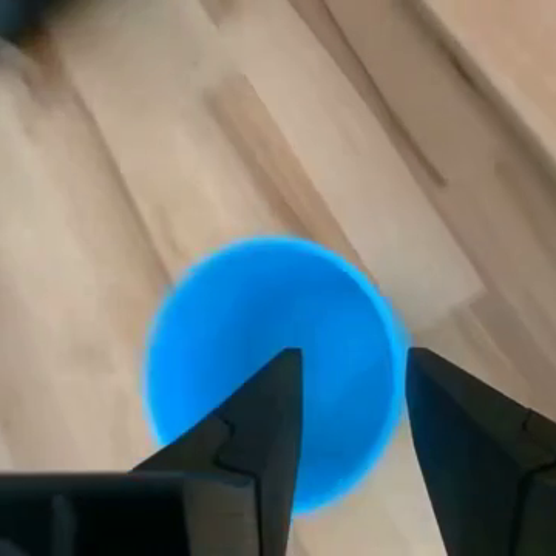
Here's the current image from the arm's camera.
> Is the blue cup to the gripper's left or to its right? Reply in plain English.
The blue cup? left.
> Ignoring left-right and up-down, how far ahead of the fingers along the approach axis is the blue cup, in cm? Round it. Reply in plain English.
10 centimetres more.
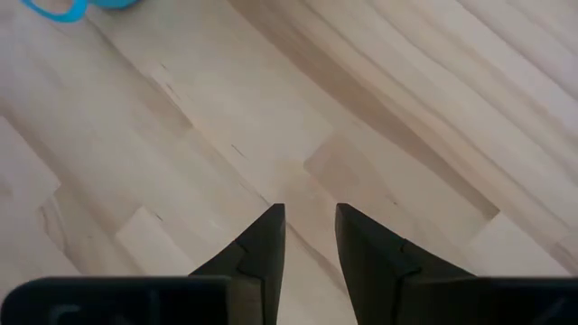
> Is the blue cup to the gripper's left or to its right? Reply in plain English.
The blue cup? left.
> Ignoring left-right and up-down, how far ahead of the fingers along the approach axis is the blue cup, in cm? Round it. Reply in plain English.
25 centimetres more.
